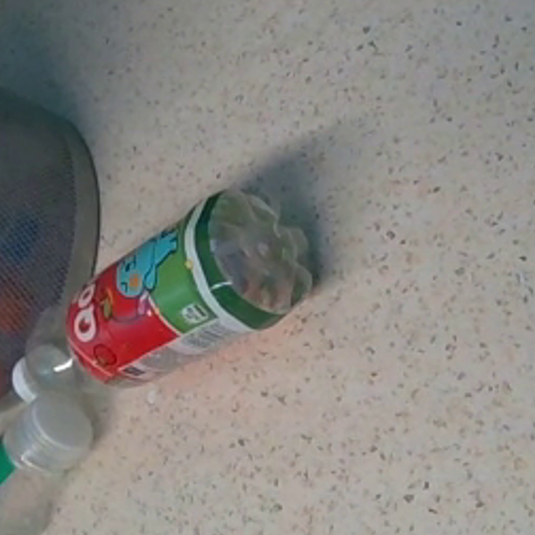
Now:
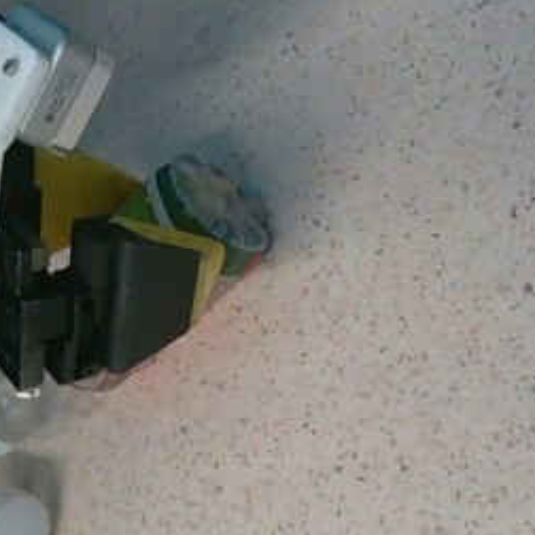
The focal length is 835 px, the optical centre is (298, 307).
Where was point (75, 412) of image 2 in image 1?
[126, 413]
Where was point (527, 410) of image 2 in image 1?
out of view
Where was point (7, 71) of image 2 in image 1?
moved
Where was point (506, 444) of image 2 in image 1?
out of view
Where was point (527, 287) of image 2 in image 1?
out of view
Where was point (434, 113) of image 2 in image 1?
[525, 125]
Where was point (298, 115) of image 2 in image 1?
[373, 117]
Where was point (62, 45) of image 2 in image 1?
moved
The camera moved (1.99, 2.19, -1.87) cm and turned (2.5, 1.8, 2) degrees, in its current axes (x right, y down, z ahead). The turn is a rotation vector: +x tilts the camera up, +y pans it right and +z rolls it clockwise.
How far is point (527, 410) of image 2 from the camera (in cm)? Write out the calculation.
Same point in image 1: out of view, so can't triangulate
Estimated depth ≈ 30.8 cm
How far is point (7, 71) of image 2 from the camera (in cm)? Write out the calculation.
Same point in image 1: it moved, so can't triangulate
Estimated depth ≈ 28.1 cm
